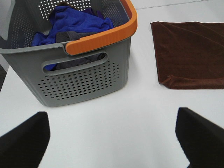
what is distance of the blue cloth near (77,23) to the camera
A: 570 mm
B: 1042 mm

A: 570 mm

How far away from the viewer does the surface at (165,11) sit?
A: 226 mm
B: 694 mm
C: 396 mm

B: 694 mm

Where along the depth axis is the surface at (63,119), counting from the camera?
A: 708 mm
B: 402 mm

B: 402 mm

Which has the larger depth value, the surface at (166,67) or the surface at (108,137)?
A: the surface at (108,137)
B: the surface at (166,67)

B: the surface at (166,67)

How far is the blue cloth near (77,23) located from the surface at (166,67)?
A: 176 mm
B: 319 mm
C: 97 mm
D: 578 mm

B: 319 mm

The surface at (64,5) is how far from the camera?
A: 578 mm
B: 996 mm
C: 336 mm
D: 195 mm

A: 578 mm

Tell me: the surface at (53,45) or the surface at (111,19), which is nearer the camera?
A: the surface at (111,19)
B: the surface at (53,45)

B: the surface at (53,45)

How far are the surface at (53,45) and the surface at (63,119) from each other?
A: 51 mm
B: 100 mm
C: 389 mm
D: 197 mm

D: 197 mm

